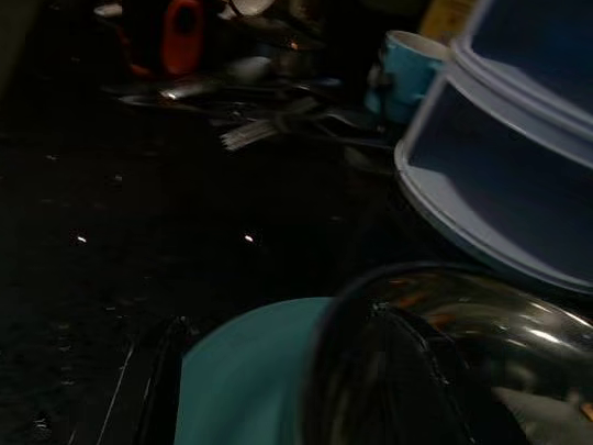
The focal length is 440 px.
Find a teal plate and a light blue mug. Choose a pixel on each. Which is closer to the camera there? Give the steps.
Teal plate: at (238, 373), depth ≈ 20.7 cm
Light blue mug: at (412, 57), depth ≈ 46.3 cm
Depths: 20.7 < 46.3
Closer: teal plate
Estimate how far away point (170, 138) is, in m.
0.410
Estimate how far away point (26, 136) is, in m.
0.358
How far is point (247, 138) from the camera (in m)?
0.436
